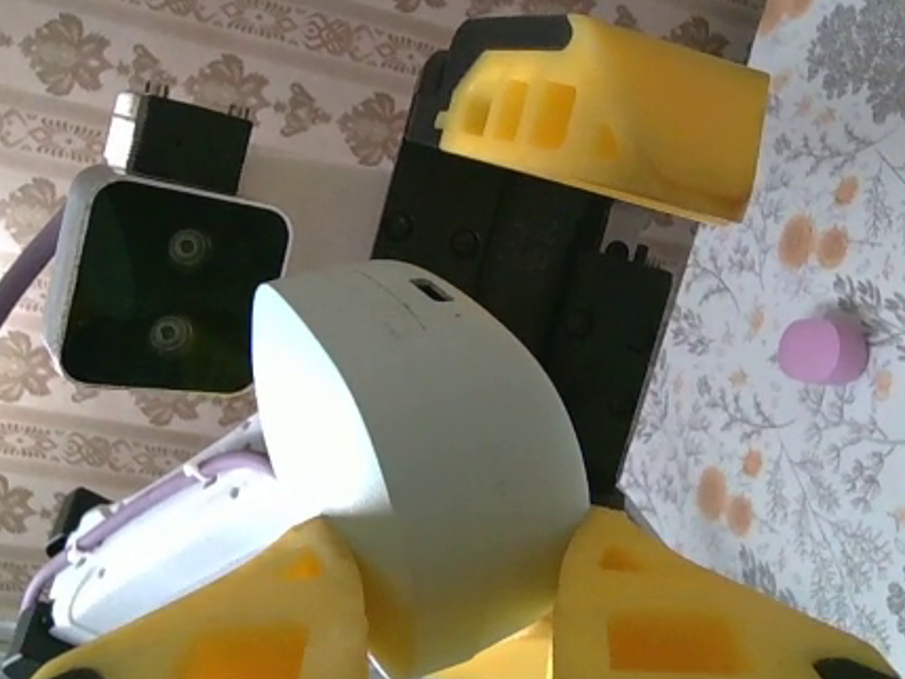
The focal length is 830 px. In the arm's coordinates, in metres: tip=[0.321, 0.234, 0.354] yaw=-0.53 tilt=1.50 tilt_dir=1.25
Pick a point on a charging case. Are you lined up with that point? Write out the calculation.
Charging case: at (418, 429)
Going straight down, the gripper lands at: (455, 568)
Offset right in the picture ≈ 0.016 m, ignoring height (the point only appears left of the landing spot because of the viewpoint)
Offset up in the picture ≈ 0.005 m
Picture right, in the arm's axes = (cos(yaw), sin(yaw)) = (cos(-0.53), sin(-0.53)) = (0.863, -0.506)
Picture up, in the arm's axes = (-sin(yaw), cos(yaw)) = (0.506, 0.863)
Move = offset right × picture right + offset up × picture up = 0.016 × (0.863, -0.506) + 0.005 × (0.506, 0.863) = (0.016, -0.004) m
Target = tip + move = (0.321, 0.234) + (0.016, -0.004) = (0.337, 0.230) m
Length of the move = √(0.016² + (-0.004)²) = 0.016 m
Lined up (within 0.02 m)? 0.016 < 0.02, so yes
